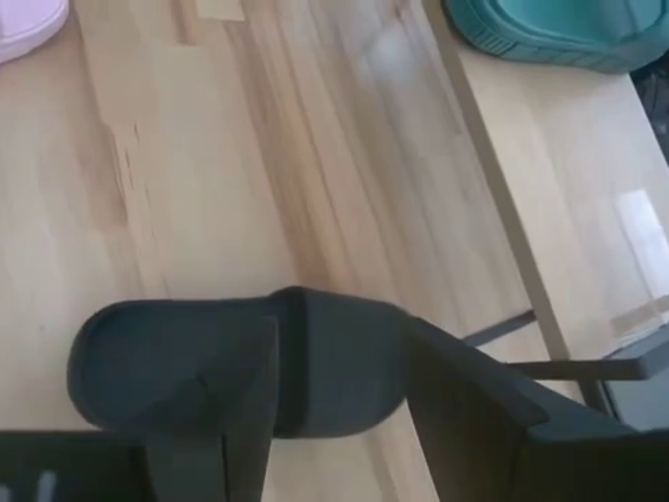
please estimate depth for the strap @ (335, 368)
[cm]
26.7 centimetres.
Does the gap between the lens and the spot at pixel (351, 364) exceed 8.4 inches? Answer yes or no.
Yes.
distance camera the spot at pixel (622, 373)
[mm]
229 millimetres.
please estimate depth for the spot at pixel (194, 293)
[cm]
29.5 centimetres.
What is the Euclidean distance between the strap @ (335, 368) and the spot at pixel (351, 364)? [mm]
14 millimetres.
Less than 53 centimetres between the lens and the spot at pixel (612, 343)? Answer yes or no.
Yes.
